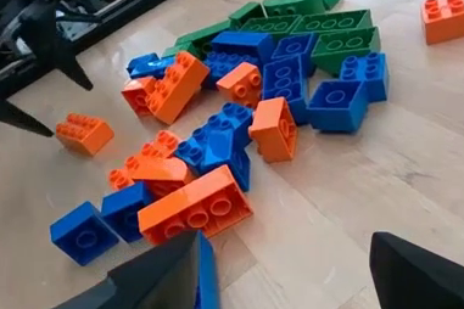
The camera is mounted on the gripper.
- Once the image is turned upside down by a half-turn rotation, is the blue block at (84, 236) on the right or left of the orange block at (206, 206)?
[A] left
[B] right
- B
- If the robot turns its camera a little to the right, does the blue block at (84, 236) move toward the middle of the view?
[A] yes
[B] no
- B
